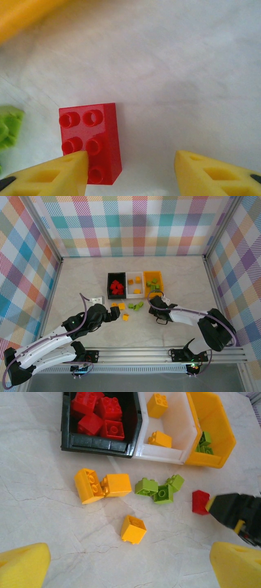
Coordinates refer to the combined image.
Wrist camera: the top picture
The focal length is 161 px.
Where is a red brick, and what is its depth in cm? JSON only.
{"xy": [90, 141], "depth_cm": 9.1}
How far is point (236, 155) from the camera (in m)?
0.092
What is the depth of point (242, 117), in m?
0.091
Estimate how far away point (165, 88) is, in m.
0.102
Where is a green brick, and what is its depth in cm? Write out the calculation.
Position in the image: (8, 124)
Edges: (12, 105), (12, 146)
Size in pixels = 146 − 105 = 41 px
True size ≈ 3.4 cm
Depth = focal length × true size ÷ size in pixels = 161 × 3.4 ÷ 41 = 13.4 cm
